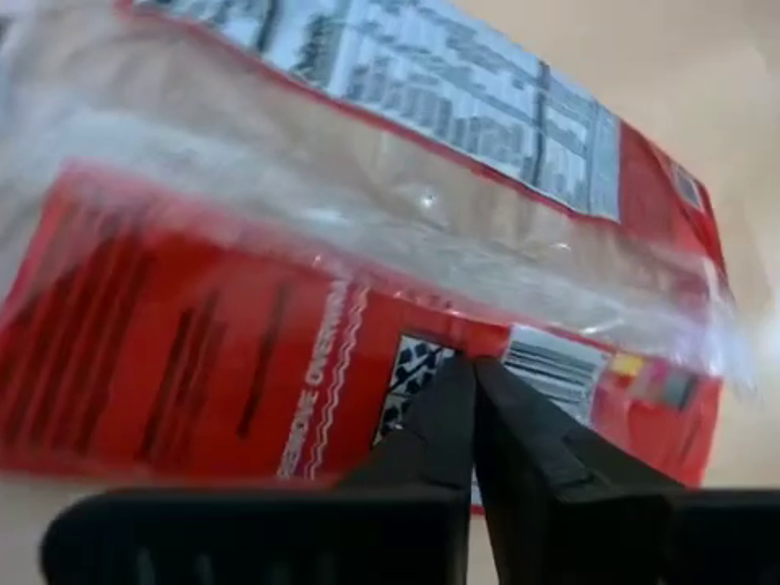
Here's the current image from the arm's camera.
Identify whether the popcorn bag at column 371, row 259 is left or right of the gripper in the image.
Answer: Left.
